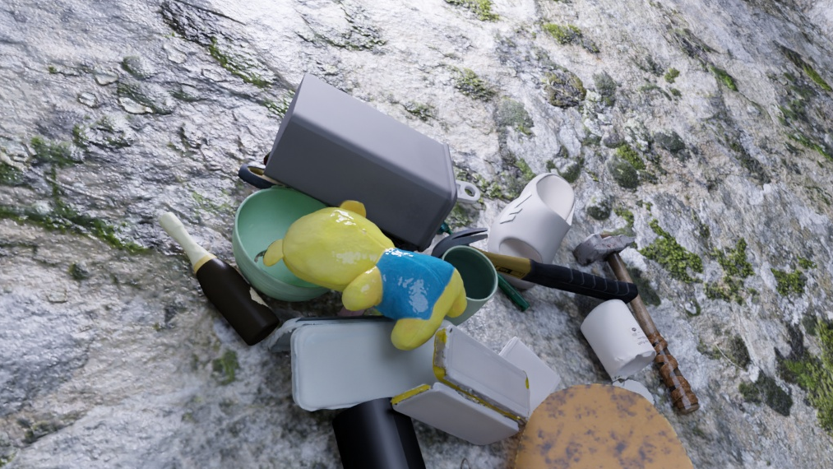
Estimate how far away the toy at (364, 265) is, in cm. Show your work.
Edge pixels: (299, 218), (455, 317)
Physical span across the view: about 20.7 cm
Apparent span = sqrt((455 - 299)^2 + (317 - 218)^2) = 185 px
Focal length: about 750 px
Depth = focal length * physical span / apparent span = 750 * 20.7 / 185 = 83.9 cm
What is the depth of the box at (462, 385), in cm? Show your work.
Edge pixels: (434, 347), (531, 411)
Physical span across the view: about 13.2 cm
Apparent span = sqrt((531 - 434)^2 + (411 - 347)^2) = 116 px
Depth = focal length * physical span / apparent span = 750 * 13.2 / 116 = 85.3 cm
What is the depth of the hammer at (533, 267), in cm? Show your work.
Edge pixels: (438, 241), (637, 295)
Physical span across the view: about 29.1 cm
Apparent span = sqrt((637 - 438)^2 + (295 - 241)^2) = 206 px
Depth = focal length * physical span / apparent span = 750 * 29.1 / 206 = 105.9 cm
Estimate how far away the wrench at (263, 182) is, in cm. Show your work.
Edge pixels: (239, 168), (424, 248)
Physical span across the view: about 27.2 cm
Apparent span = sqrt((424 - 239)^2 + (248 - 168)^2) = 202 px
Depth = focal length * physical span / apparent span = 750 * 27.2 / 202 = 101.0 cm
